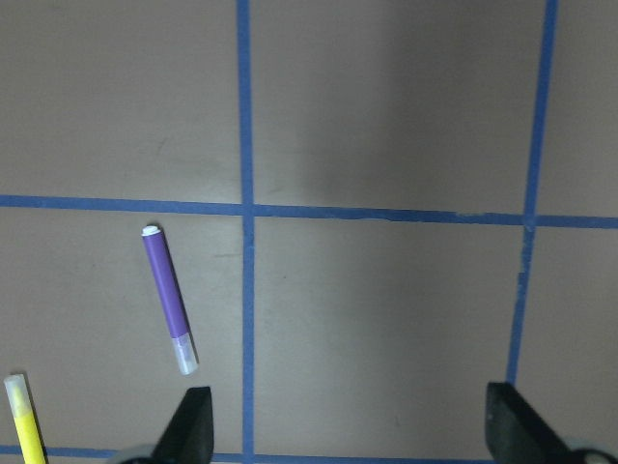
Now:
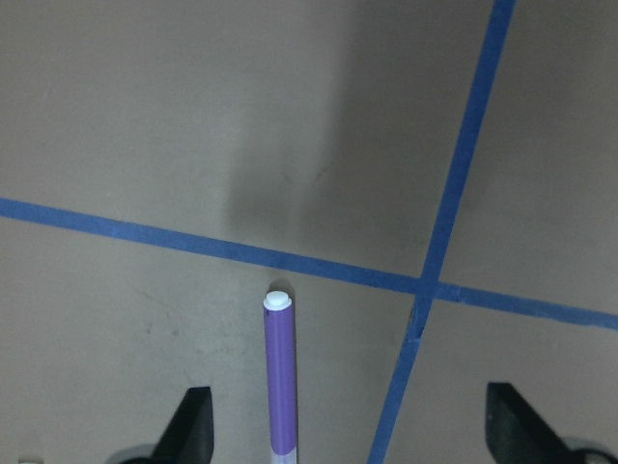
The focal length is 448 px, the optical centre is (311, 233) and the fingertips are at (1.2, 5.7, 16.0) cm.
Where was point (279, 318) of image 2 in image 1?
[152, 240]
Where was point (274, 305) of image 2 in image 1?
[146, 233]
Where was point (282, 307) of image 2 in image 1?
[151, 233]
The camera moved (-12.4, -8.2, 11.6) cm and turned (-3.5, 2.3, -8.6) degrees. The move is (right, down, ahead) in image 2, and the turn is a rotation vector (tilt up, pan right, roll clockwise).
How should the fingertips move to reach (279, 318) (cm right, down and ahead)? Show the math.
Same point in image 1: (152, 240)
Lens distortion: small
With the camera's turn undone = (152, 240) rotated by (3.5, -2.3, 8.6) degrees = (134, 187)
Disparity in x = 134 − 279 = -145 px
Pixels from centre = 134 − 311 = -177 px
Depth = (focal length × move right − pixels from centre × move ahead) ÷ disparity = (448 × (-12.4) − (-177) × 11.6) ÷ (-145) = (-5555.2 − (-2053.2)) ÷ (-145) = -3502 ÷ (-145) = 24.2 cm
Right of the camera = (x − centre x) × depth ÷ focal length = (279 − 311) × 24.2 ÷ 448 = -1.7 cm
Down from the camera = (y − centre y) × depth ÷ focal length = (318 − 233) × 24.2 ÷ 448 = 4.6 cm
From the fingertips = (right, down, depth) − fingertips = (-1.7, 4.6, 24.2) − (1.2, 5.7, 16.0) = (-2.9, -1.1, 8.2) cm
Would the fingertips close on that exact spot? no
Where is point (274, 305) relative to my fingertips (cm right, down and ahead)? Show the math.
Same point in image 1: (146, 233)
Lens distortion: small
With the camera's turn undone = (146, 233) rotated by (3.5, -2.3, 8.6) degrees = (129, 179)
Disparity in x = 129 − 274 = -145 px
Pixels from centre = 129 − 311 = -182 px
Depth = (focal length × move right − pixels from centre × move ahead) ÷ disparity = (448 × (-12.4) − (-182) × 11.6) ÷ (-145) = (-5555.2 − (-2111.2)) ÷ (-145) = -3444 ÷ (-145) = 23.8 cm
Right of the camera = (x − centre x) × depth ÷ focal length = (274 − 311) × 23.8 ÷ 448 = -2.0 cm
Down from the camera = (y − centre y) × depth ÷ focal length = (305 − 233) × 23.8 ÷ 448 = 3.8 cm
From the fingertips = (right, down, depth) − fingertips = (-2.0, 3.8, 23.8) − (1.2, 5.7, 16.0) = (-3.2, -1.9, 7.8) cm
Would the fingertips close on that exact spot? no
